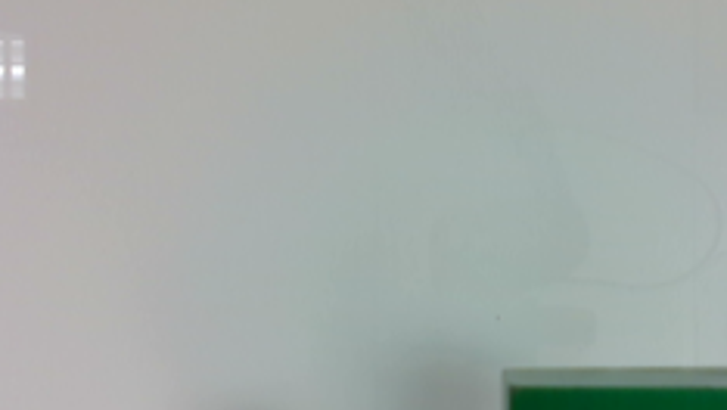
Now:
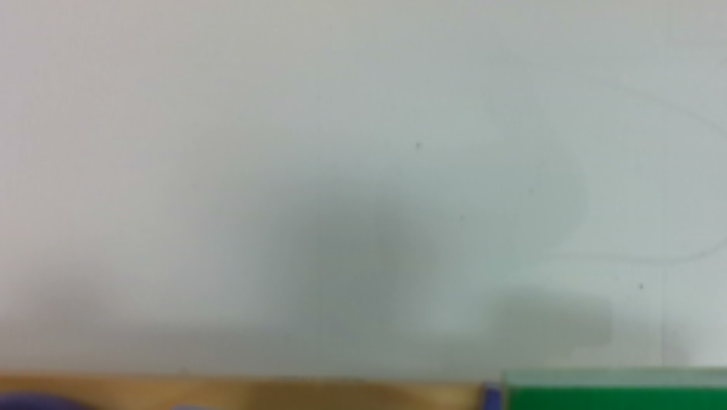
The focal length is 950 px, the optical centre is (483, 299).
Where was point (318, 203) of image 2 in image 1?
[427, 361]
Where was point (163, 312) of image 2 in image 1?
out of view
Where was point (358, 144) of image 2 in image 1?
[456, 319]
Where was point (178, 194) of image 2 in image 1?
[329, 356]
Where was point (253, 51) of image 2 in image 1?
[381, 255]
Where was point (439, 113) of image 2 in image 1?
[513, 295]
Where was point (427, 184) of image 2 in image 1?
[505, 346]
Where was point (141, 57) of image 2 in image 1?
[304, 261]
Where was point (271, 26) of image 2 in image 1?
[395, 237]
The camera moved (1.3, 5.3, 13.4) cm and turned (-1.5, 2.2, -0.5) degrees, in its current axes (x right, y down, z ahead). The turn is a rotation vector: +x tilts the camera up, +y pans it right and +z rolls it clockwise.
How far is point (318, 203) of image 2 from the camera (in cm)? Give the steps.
Match in image 1: (427, 361)
Lens distortion: small
Without the rotation = (427, 361) rotated by (1.5, -2.2, 0.5) degrees = (390, 336)
Parallax in y = 336 − 203 = 133 px
Pixels from centre = 336 − 299 = 37 px
Depth = (focal length × move down − pixels from centre × move ahead) ÷ parallax = (950 × 5.3 − 37 × 13.4) ÷ 133 = (5035 − 495.8) ÷ 133 = 4539.2 ÷ 133 = 34.1 cm
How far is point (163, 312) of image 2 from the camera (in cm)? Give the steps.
Match in image 1: out of view, so can't triangulate
Depth by eye ≈ 34.1 cm
